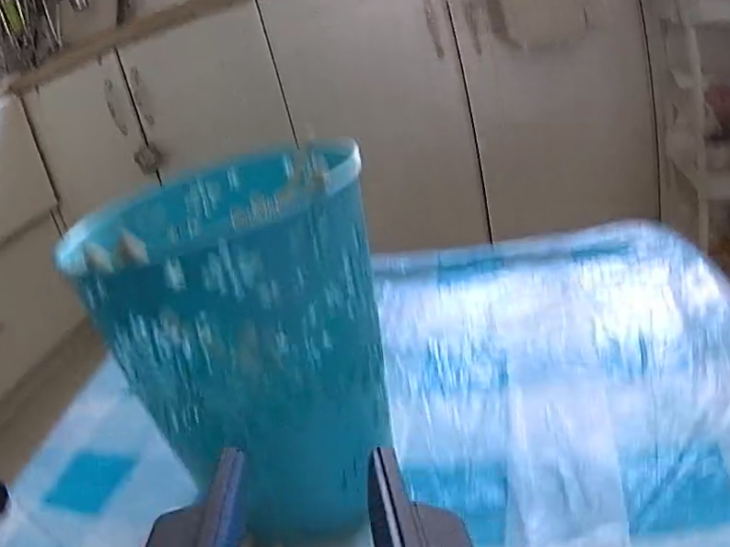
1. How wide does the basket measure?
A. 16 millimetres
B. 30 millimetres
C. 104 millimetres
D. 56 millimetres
C.
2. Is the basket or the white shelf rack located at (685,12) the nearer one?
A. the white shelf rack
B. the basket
B.
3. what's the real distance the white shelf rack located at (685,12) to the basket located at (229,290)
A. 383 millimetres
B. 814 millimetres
B.
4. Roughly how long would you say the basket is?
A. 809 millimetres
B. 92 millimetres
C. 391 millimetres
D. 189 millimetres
D.
